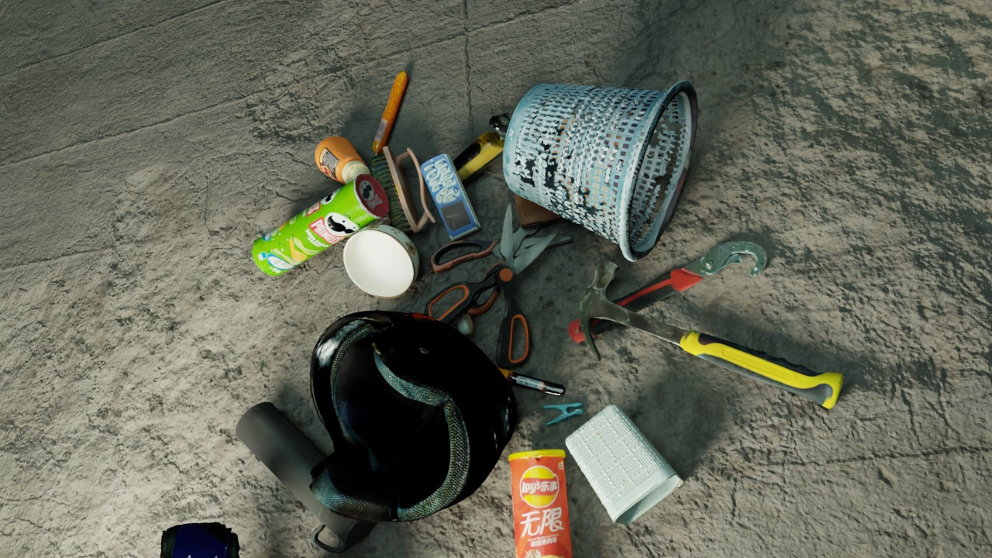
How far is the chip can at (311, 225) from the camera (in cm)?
108.8
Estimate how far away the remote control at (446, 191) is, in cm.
106.1
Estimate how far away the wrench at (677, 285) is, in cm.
93.6
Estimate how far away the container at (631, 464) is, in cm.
84.9
